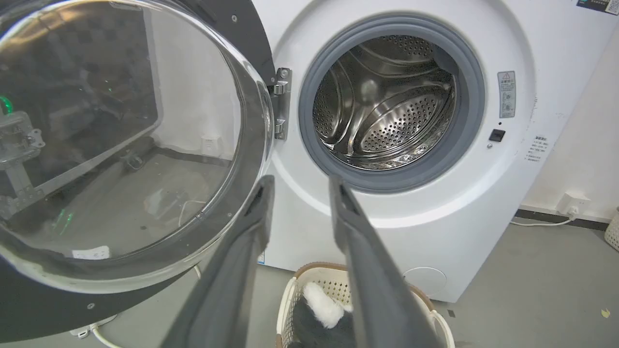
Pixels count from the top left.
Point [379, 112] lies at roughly 79.4 cm from the camera.
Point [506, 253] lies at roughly 83.1 cm from the camera.
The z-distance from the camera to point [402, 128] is 78.2 cm.
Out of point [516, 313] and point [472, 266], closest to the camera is point [472, 266].
